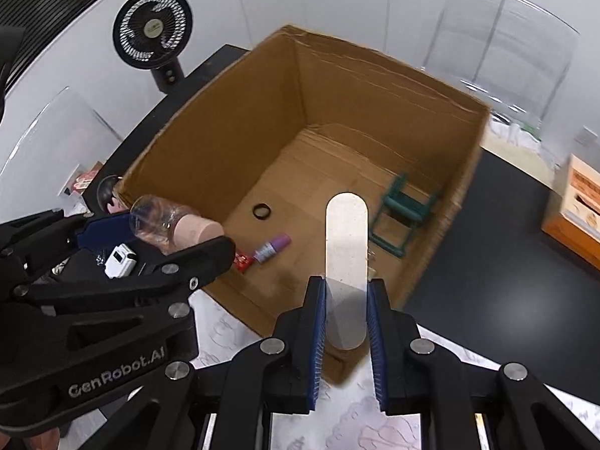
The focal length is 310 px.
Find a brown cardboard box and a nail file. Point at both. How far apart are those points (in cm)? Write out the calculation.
Brown cardboard box: pixel (311, 118), depth ≈ 50.6 cm
Nail file: pixel (345, 251), depth ≈ 12.7 cm
Gap in the image plane ≈ 17.9 cm
Depth gap = 50.6 − 12.7 = 37.9 cm
Total distance = √(gap in the image plane² + depth gap²) = √(17.9² + 37.9²) = 41.9 cm
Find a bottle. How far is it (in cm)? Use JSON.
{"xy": [166, 224], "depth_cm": 14.2}
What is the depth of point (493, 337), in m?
0.387
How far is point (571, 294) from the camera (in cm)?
40.6
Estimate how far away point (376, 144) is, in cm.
46.8
